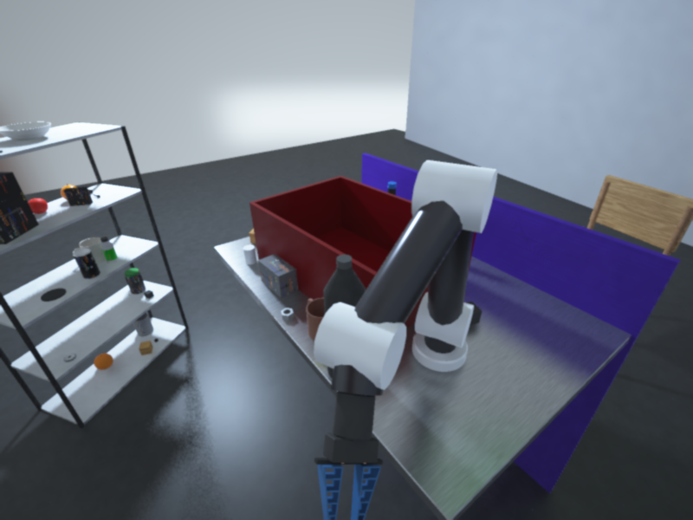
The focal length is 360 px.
Along the optical axis, the cylinder seen at 249,254 is offset behind the box seen at 278,276 by 0.19 meters.
Measured from the camera, point 322,190 is 1.37 meters away.
The depth of point 624,243 is 0.91 meters.
The actual distance between point 104,487 and the box seen at 278,276 is close to 1.17 meters.
From the viewpoint of this photo, point 104,487 is 1.40 meters away.
The Euclidean distance from point 378,216 to the cylinder seen at 249,254 measures 0.48 meters.
The image puts point 252,251 at a depth of 1.25 meters.
